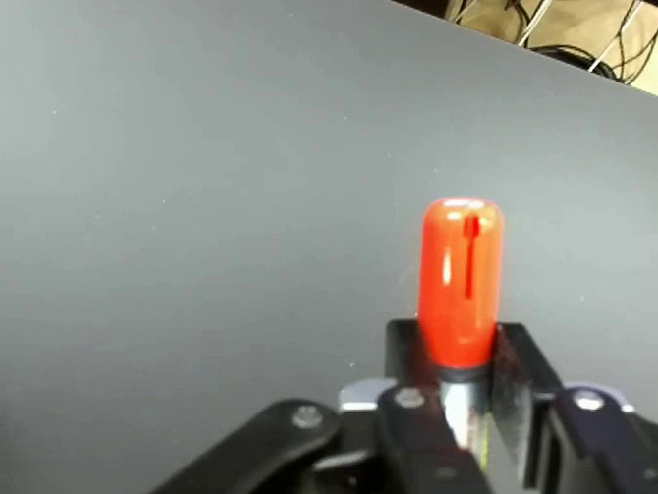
1. Of the two sideways gaps around the red cap @ (x=461, y=257), is the gap to the left border the smaller one?
no
2. Moving the red cap @ (x=461, y=257) away from the photo's centre by pulling: which side is the puller on, right or left?
right
